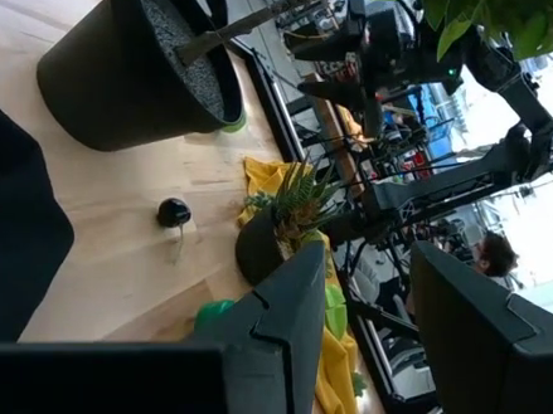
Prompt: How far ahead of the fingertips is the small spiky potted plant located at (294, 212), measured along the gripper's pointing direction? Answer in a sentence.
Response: The small spiky potted plant located at (294, 212) is 29.0 centimeters ahead.

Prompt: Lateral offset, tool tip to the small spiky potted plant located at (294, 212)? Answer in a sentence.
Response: I'd say 5.6 centimeters left.

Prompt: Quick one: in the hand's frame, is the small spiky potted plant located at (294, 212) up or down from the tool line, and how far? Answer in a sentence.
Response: The up/down offset of the small spiky potted plant located at (294, 212) from the tool axis, in gripper coordinates, is 10.8 centimeters down.

